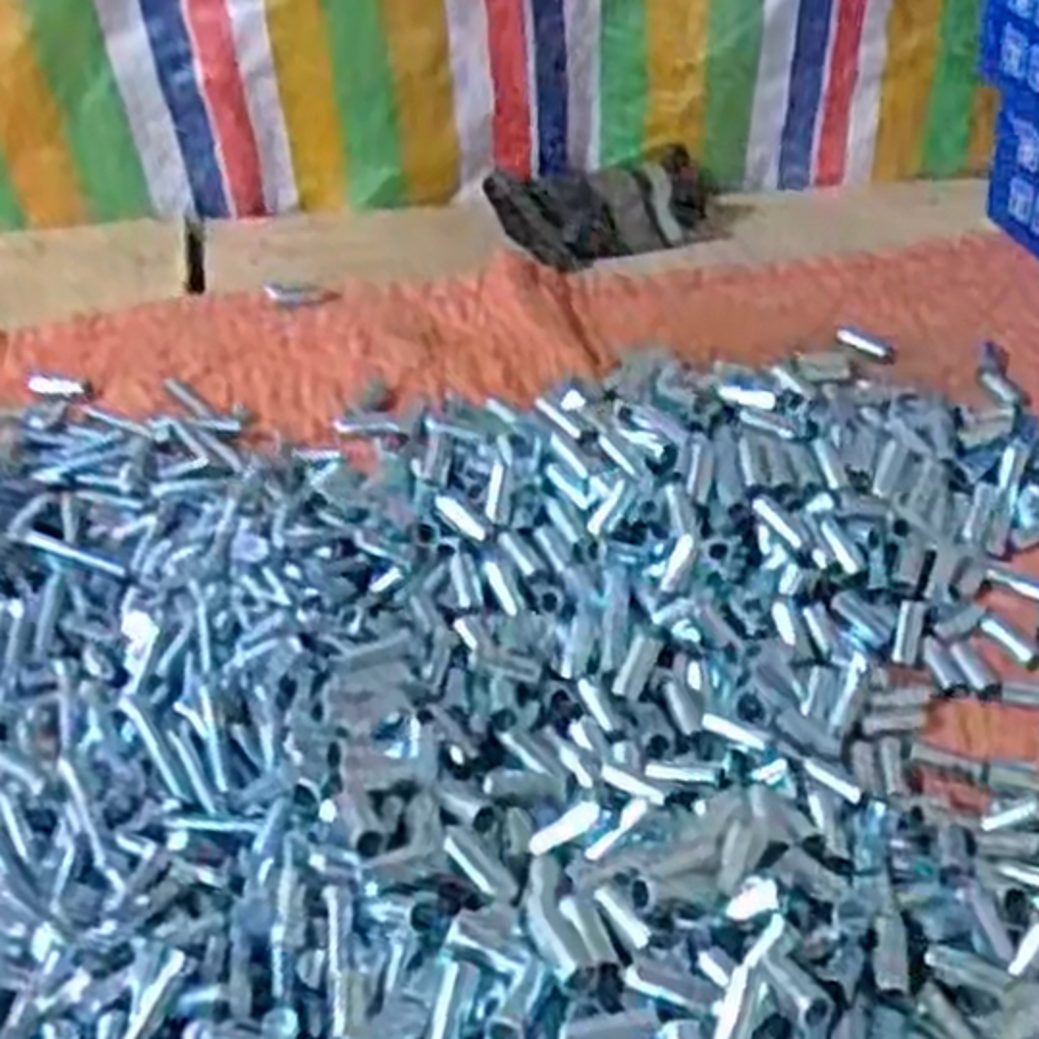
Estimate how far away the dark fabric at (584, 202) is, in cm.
104.3
